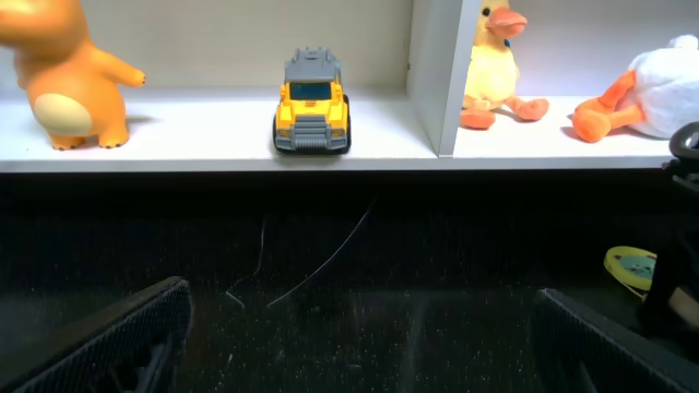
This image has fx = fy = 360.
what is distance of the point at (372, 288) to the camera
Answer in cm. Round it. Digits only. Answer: 30
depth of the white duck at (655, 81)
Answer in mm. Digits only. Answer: 296
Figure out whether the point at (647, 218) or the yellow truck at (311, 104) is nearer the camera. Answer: yellow truck at (311, 104)
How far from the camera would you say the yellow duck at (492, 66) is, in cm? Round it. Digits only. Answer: 34
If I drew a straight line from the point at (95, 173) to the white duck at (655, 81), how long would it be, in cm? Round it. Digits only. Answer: 49
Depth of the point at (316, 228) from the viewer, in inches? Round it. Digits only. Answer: 14
